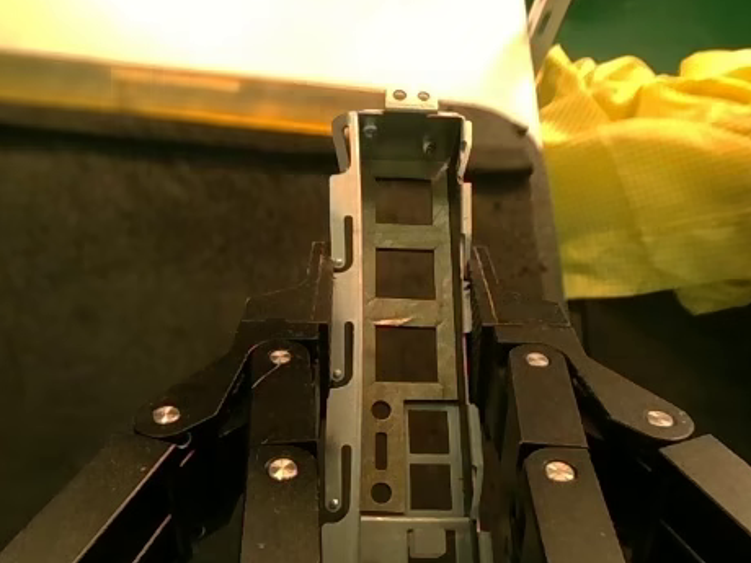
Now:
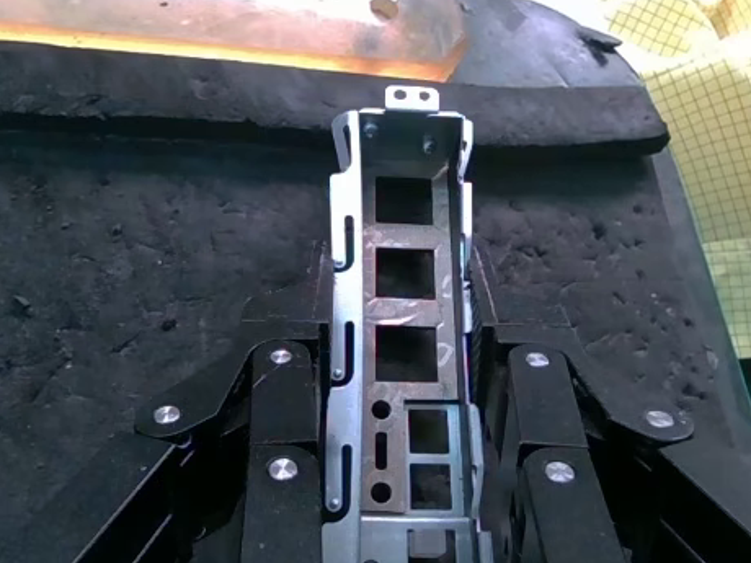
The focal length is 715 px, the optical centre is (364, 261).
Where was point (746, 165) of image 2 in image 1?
[608, 189]
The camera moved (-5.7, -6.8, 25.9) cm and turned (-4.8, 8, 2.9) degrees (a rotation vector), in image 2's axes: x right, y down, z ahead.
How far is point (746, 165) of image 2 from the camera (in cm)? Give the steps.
Same point in image 1: (608, 189)
Lens distortion: small
With the camera's turn undone = (608, 189) rotated by (4.8, -8, -2.9) degrees = (498, 122)
Parallax in x = 498 - 746 = -248 px
Pixels from centre = 498 - 364 = 134 px
Depth = (focal length × move right - pixels from centre × move ahead) / parallax = (715 × (-5.7) - 134 × 25.9) / (-248) = (-4075.5 - 3470.6) / (-248) = -7546.1 / (-248) = 30.4 cm
